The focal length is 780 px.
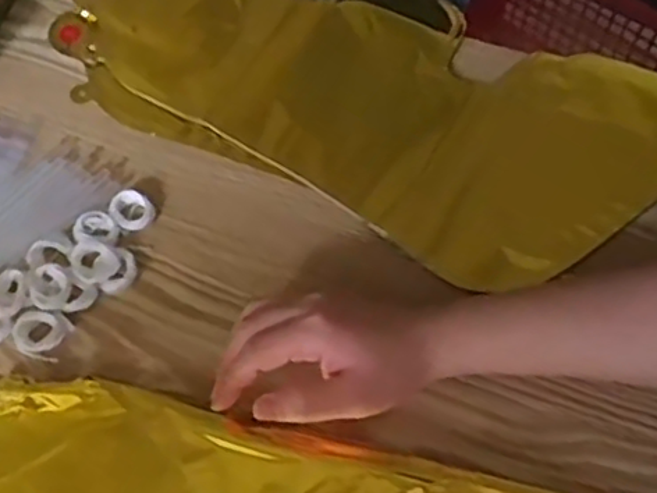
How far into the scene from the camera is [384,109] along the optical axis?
525mm

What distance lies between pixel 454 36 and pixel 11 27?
1.069 ft

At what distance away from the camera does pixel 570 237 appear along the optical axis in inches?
20.06

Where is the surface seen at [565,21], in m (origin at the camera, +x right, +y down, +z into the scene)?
(0.317, -0.300, 1.041)

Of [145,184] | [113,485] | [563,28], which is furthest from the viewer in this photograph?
[563,28]

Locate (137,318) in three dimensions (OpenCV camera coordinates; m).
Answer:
(-0.117, 0.044, 0.476)

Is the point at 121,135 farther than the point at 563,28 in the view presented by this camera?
No

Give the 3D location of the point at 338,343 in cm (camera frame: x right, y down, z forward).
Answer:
(0.5, 5.0, 40.1)

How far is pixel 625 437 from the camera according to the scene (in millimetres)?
442

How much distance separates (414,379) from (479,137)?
0.194 meters

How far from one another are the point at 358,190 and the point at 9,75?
264 millimetres

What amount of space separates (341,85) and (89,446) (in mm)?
278

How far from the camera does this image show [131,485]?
43.0 cm

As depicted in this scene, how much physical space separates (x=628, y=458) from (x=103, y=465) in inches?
11.57

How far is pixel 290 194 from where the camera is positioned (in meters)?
0.509

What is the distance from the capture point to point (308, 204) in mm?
506

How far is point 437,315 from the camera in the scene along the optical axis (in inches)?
16.58

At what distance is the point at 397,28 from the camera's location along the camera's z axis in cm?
56.2

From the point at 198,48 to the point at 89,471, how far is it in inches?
11.43

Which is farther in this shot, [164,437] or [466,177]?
[466,177]

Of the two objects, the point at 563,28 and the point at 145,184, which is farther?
the point at 563,28

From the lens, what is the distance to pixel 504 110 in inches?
20.87

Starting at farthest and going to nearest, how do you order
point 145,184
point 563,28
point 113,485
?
1. point 563,28
2. point 145,184
3. point 113,485
